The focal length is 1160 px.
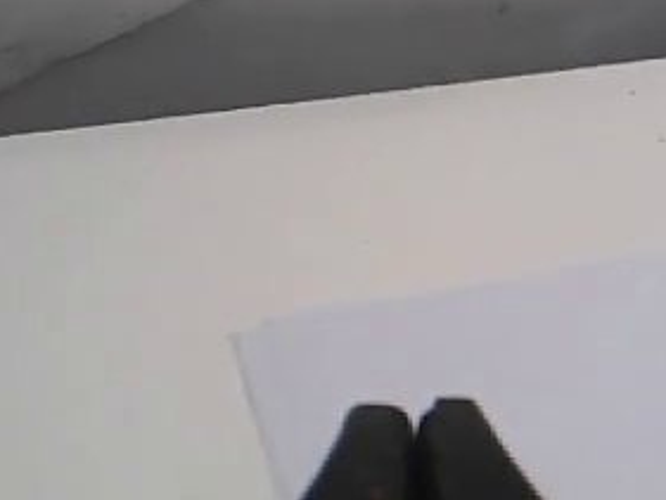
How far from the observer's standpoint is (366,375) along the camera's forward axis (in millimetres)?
534

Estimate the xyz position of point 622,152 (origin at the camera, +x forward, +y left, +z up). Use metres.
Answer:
(0.667, -0.168, 0.056)

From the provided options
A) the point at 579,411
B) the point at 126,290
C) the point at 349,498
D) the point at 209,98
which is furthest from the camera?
the point at 209,98

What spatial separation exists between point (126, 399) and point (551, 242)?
0.231 metres

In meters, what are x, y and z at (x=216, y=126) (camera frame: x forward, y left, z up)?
(0.686, 0.068, 0.072)

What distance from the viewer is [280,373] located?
53.6cm

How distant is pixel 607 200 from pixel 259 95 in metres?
0.276

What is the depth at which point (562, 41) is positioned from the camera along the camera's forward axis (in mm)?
826

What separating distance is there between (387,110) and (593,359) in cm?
22.6

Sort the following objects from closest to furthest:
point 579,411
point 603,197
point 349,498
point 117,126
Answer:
1. point 349,498
2. point 579,411
3. point 603,197
4. point 117,126

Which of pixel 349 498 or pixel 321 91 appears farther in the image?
pixel 321 91

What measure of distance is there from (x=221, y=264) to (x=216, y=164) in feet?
0.280

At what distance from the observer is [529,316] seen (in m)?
0.565

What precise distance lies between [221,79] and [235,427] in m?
0.338

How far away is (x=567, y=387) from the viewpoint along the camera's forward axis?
1.735 ft

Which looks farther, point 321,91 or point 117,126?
point 321,91

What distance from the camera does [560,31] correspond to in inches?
32.29

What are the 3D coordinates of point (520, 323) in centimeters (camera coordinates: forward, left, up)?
(56.0, -9.1, -3.6)

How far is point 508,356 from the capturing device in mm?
544

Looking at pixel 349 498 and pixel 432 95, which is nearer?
pixel 349 498

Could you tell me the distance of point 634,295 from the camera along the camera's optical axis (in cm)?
57.6

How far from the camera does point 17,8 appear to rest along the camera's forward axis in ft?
2.354

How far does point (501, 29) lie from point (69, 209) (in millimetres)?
341
